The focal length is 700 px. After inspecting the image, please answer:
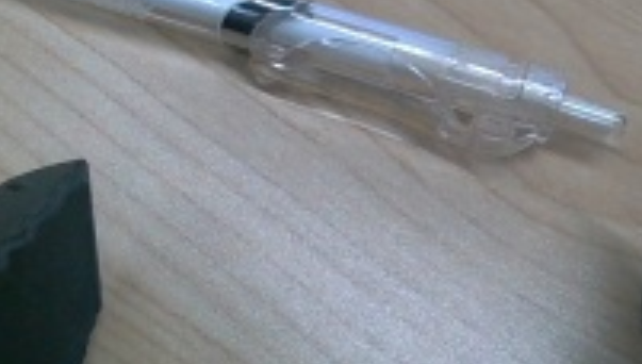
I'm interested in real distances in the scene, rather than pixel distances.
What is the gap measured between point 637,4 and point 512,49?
2.7cm

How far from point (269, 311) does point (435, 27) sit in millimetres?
60

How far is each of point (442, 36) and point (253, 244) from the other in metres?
0.052

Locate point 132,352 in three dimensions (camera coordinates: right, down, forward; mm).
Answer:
(-27, 24, 100)

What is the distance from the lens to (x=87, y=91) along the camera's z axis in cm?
11.9

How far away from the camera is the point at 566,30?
0.412 feet

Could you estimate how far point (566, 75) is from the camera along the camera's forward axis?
4.78 inches

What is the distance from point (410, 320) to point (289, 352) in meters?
0.018

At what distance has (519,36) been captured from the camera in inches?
4.93

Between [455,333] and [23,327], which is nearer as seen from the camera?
[23,327]

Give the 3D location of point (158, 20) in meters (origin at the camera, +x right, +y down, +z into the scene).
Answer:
(-0.030, -0.030, 0.126)

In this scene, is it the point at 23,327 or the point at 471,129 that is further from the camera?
the point at 471,129

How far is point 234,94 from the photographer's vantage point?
119 millimetres

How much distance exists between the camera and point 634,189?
0.112m

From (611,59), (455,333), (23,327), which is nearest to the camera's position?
(23,327)

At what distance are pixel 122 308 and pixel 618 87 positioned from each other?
0.294ft

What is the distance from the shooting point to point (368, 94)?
119 mm

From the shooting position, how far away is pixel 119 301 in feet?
0.337

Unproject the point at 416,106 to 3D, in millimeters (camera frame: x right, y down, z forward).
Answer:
(16, -13, 118)

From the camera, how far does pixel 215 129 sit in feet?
0.380

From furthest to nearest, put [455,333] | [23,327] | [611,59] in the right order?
1. [611,59]
2. [455,333]
3. [23,327]

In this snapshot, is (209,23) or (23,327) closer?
(23,327)
